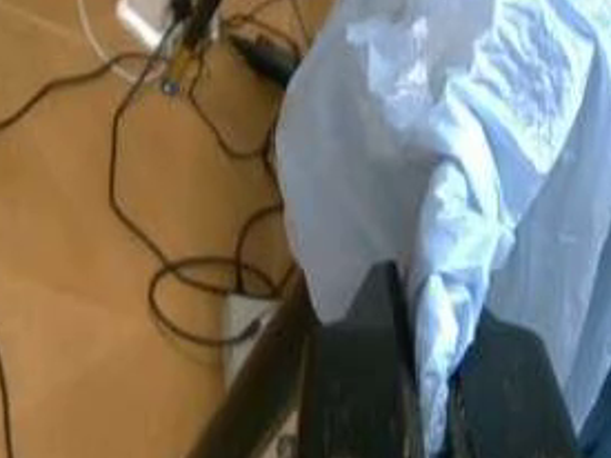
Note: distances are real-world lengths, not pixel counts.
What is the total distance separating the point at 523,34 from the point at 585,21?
0.54 inches

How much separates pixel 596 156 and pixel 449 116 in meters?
0.04

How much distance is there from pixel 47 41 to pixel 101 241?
0.984 ft

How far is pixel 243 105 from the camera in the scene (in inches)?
53.70

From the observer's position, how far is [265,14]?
4.991ft

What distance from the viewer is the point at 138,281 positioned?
3.585 ft

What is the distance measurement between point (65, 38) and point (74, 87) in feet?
0.26

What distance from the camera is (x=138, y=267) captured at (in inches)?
43.46

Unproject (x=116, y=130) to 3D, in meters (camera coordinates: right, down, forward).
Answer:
(-0.305, -0.119, 1.209)

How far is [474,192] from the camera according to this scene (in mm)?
116

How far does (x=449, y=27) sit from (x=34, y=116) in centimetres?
111.7

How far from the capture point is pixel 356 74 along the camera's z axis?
0.14m

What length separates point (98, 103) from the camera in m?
1.22

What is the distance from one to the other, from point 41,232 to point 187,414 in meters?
0.29

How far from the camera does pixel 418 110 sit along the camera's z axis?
4.91 inches

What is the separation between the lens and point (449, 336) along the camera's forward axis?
0.11 meters

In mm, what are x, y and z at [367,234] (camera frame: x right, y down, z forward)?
(13, 1, 141)

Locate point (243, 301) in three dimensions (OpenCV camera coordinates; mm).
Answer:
(-93, 85, 1114)

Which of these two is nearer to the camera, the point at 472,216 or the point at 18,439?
the point at 472,216
